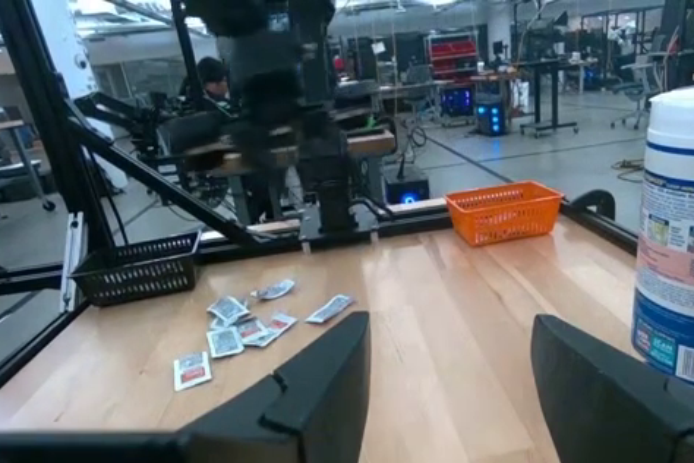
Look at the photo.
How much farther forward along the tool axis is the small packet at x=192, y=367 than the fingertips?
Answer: approximately 11.7 inches
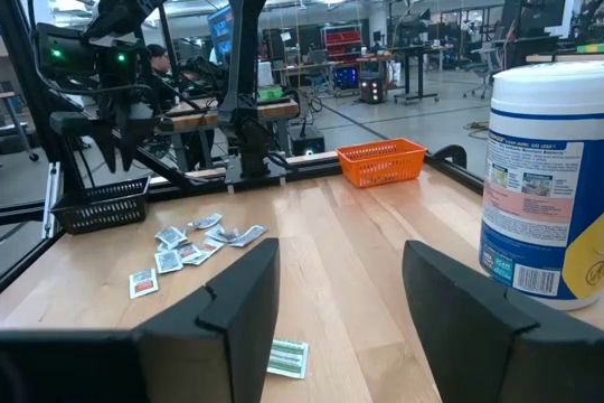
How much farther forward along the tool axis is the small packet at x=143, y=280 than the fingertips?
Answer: approximately 11.7 inches
